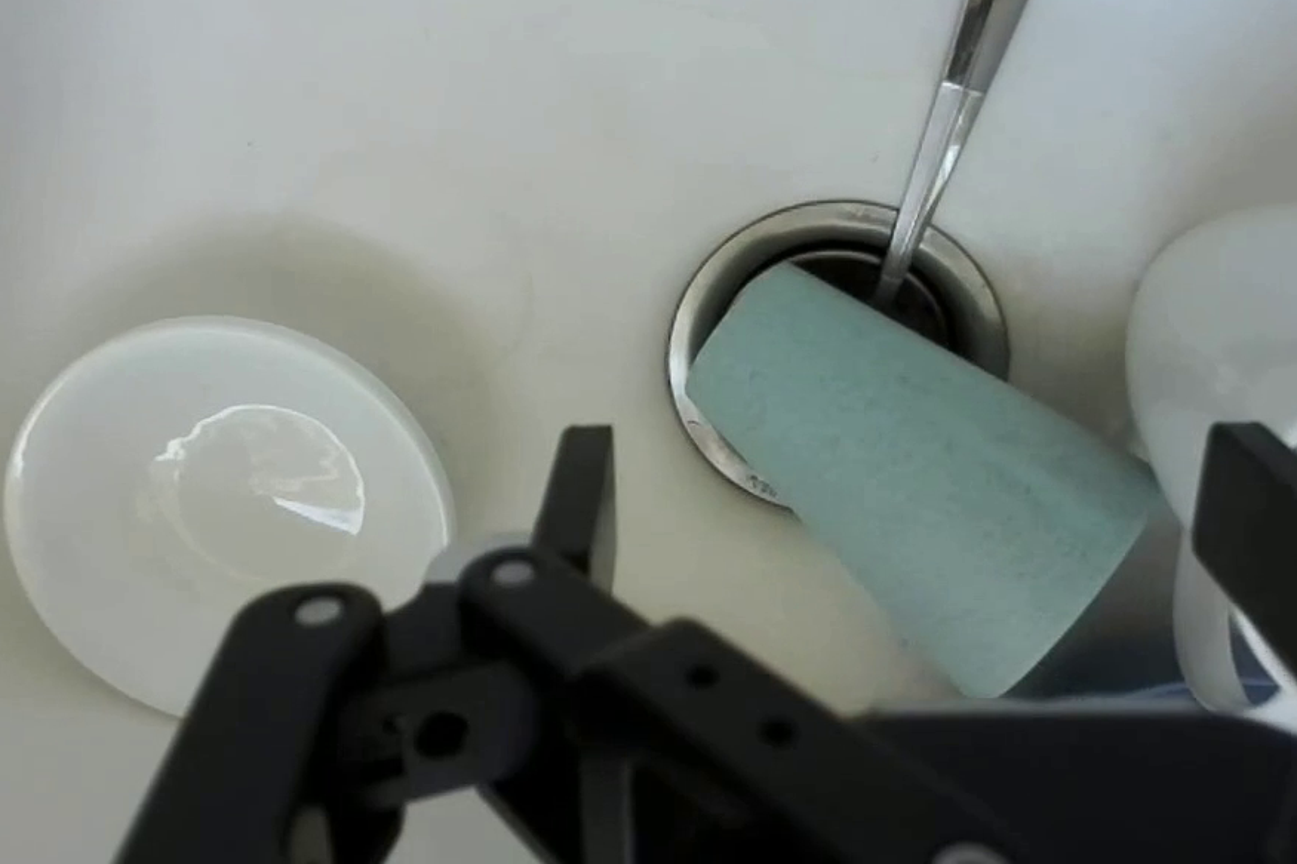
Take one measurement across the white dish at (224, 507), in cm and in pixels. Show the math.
Actual size ≈ 13.6 cm
Opposite edges: (24, 587), (399, 400)
Size in pixels = √((399 - 24)² + (587 - 400)²) = 419 px
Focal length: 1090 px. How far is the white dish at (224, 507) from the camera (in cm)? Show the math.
Distance from the camera = focal length · actual size / size in pixels = 1090 · 13.6 / 419 = 35.4 cm
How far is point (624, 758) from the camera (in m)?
0.093
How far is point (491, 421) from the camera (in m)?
0.378
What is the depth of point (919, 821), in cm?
7.3
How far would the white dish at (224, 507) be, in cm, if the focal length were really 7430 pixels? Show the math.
Distance from the camera = focal length · actual size / size in pixels = 7430 · 13.6 / 419 = 241.2 cm
